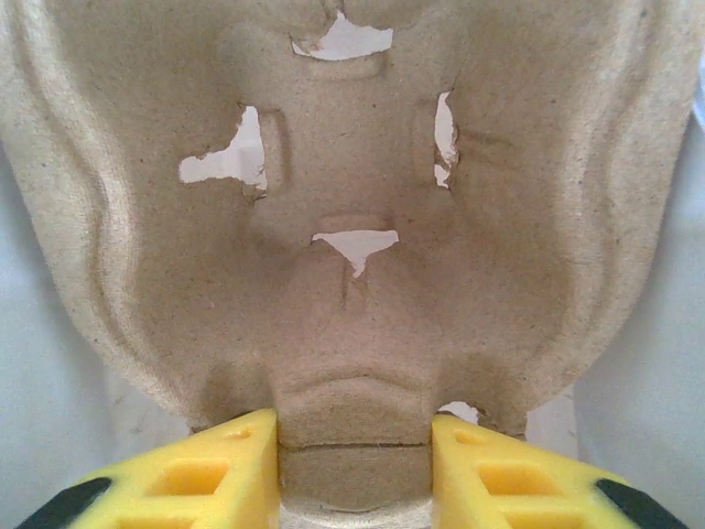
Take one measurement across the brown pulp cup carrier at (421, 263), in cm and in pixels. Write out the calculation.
Physical size ≈ 10.3 cm
Opposite edges: (47, 263), (650, 263)
Size in the image = 650 - 47 = 603 px
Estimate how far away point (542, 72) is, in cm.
6.9
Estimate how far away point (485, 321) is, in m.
0.09
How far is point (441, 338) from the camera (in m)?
0.09
